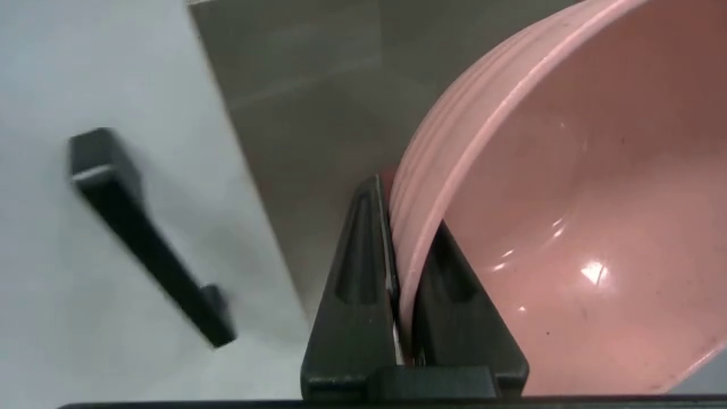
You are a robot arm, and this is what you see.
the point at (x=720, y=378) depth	0.344 metres
